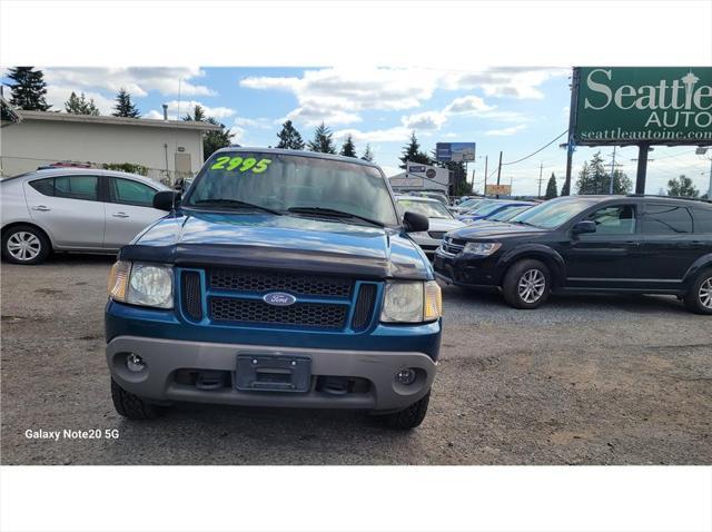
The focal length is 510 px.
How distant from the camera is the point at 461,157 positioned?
69688mm

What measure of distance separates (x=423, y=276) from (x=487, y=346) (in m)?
2.58

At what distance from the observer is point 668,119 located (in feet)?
76.7

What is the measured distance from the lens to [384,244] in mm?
3109

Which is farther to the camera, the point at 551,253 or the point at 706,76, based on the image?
the point at 706,76

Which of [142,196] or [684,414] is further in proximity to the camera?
[142,196]

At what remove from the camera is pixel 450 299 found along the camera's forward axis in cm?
734

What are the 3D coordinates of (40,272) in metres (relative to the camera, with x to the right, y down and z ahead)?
(-4.68, 0.09, 7.56)

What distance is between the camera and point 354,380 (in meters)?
2.63

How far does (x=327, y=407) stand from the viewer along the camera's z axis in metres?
2.61

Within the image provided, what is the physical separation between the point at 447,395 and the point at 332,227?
1575 millimetres

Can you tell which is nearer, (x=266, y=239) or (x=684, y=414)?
(x=266, y=239)

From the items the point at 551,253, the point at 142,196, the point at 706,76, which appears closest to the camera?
the point at 551,253

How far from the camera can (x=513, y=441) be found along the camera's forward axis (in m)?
3.18

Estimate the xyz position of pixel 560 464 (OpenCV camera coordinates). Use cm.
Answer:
(119, 115, 296)

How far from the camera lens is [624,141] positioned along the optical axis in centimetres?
2455

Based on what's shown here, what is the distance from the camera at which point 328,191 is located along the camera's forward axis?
13.0ft

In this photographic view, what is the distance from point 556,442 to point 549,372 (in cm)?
136

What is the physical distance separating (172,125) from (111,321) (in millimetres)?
28271

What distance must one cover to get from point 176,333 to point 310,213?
57.3 inches

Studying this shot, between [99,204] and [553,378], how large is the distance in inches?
287

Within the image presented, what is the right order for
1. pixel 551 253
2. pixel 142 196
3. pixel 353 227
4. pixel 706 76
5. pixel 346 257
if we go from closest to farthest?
pixel 346 257 → pixel 353 227 → pixel 551 253 → pixel 142 196 → pixel 706 76

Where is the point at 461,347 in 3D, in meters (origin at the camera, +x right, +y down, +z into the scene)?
(1.04, 0.81, 5.04)
